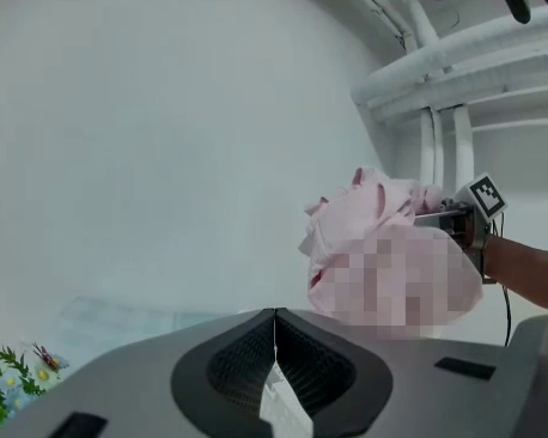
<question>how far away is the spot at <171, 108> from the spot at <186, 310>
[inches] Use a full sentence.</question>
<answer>The segment joining the spot at <186, 310> and the spot at <171, 108> has a length of 29.3 inches.</answer>
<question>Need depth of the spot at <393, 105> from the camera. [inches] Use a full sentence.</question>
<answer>The scene depth at the spot at <393, 105> is 34.5 inches.</answer>
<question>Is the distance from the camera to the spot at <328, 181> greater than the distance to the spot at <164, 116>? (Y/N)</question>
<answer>Y</answer>
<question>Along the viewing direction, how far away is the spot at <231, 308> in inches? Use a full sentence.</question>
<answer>The scene depth at the spot at <231, 308> is 26.7 inches.</answer>
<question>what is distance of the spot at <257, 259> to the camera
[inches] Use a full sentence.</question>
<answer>From the lens, the spot at <257, 259> is about 28.4 inches away.</answer>
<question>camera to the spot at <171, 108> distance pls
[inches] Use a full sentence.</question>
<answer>Seen from the camera, the spot at <171, 108> lies at a depth of 21.1 inches.</answer>
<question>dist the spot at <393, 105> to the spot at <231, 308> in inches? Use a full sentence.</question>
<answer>As the crow flies, the spot at <393, 105> to the spot at <231, 308> is 54.9 inches.</answer>
